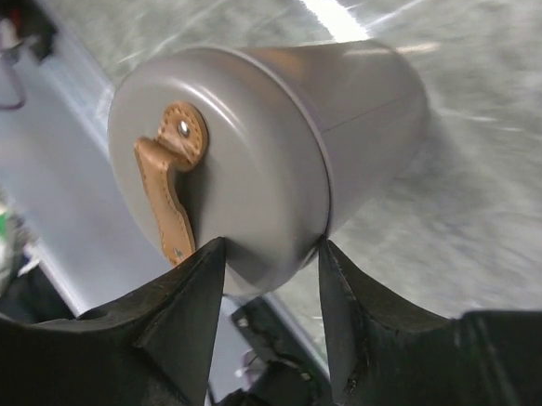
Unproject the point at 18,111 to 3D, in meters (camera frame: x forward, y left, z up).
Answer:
(0.607, 0.414, 0.151)

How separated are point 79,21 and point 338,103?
1.345 feet

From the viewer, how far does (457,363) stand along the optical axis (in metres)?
0.035

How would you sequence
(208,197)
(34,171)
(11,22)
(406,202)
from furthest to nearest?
(34,171) → (11,22) → (406,202) → (208,197)

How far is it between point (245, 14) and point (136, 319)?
0.919 feet

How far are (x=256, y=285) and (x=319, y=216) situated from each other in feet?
0.130

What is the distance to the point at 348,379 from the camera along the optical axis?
77 mm

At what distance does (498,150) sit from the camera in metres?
0.221

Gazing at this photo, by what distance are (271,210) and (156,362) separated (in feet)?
0.203

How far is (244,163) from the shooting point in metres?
0.117

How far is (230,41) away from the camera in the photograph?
310mm

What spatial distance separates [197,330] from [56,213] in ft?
2.213

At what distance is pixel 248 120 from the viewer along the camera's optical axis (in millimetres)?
113

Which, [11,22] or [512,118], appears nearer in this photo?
[512,118]

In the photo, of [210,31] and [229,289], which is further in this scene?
[210,31]

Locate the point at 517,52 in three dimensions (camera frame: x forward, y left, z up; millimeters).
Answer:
(198, -138, 84)

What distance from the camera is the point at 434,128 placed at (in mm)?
238

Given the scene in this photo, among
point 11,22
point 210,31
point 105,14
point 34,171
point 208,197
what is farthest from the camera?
point 34,171

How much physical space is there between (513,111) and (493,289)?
12.5 cm

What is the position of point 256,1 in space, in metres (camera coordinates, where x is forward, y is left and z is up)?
(0.282, 0.011, 0.156)

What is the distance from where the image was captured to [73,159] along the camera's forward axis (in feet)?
1.815

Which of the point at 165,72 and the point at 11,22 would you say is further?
the point at 11,22

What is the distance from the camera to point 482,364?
3.1 cm
